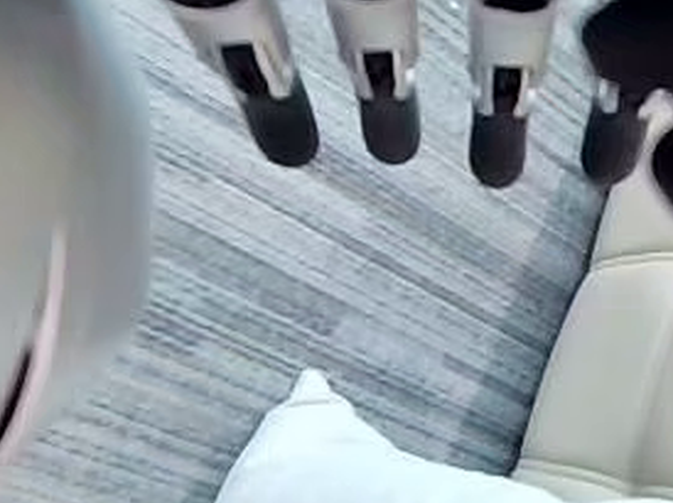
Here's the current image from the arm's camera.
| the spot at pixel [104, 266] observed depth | 6.5 inches |
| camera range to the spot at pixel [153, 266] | 23.4 inches |
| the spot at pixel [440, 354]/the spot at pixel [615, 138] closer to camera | the spot at pixel [615, 138] |
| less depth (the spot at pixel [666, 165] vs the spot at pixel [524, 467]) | the spot at pixel [666, 165] |
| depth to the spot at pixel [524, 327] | 26.5 inches |
